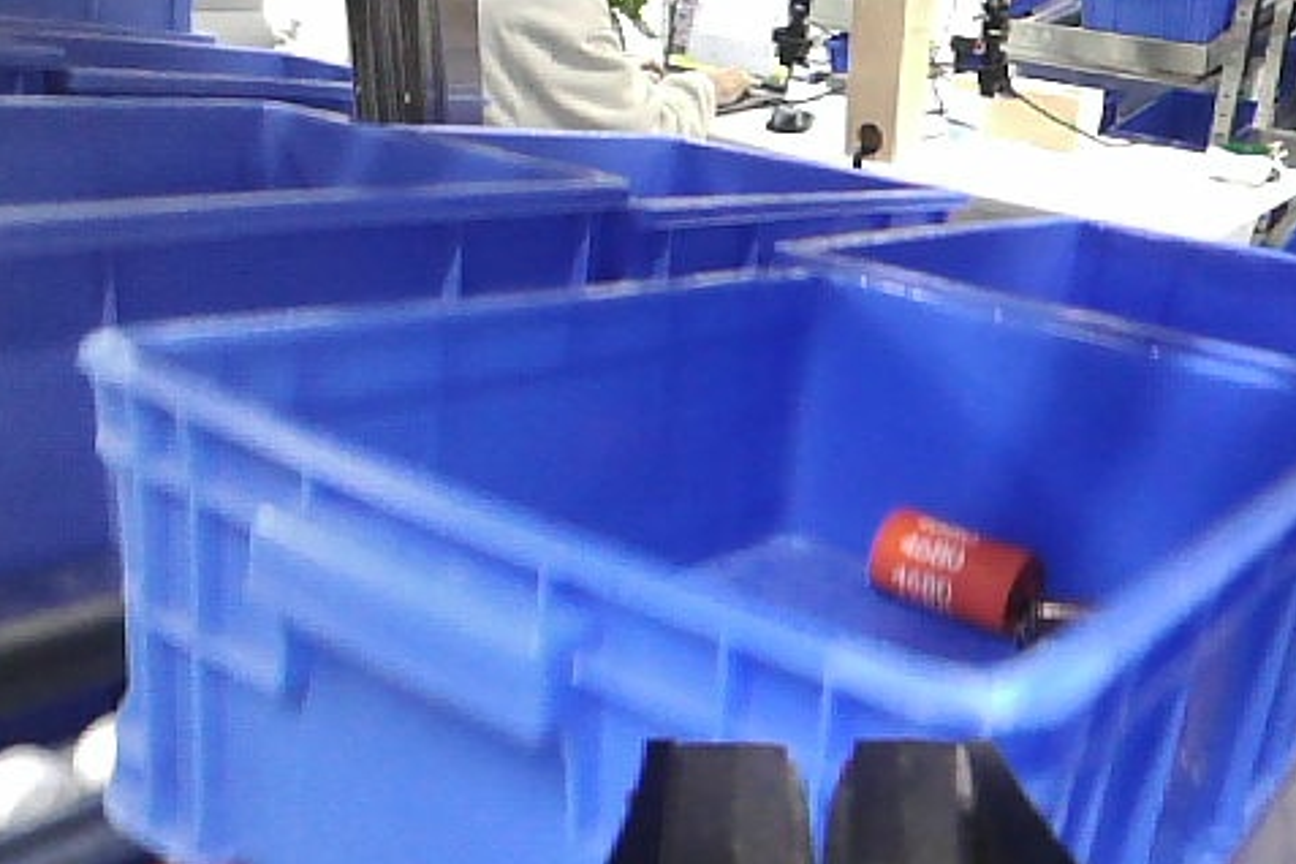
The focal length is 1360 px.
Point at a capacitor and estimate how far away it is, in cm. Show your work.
Location: (949, 569)
Edge pixels: (956, 621), (986, 536)
Size in pixels = √((986 − 956)² + (621 − 536)²) = 90 px
Actual size ≈ 4.7 cm
Depth = focal length × actual size ÷ size in pixels = 1360 × 4.7 ÷ 90 = 71.0 cm
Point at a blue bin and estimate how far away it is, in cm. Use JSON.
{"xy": [408, 819], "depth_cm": 36.2}
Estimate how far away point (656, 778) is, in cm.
11.2
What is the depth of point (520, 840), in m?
0.336
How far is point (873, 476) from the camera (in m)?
0.730
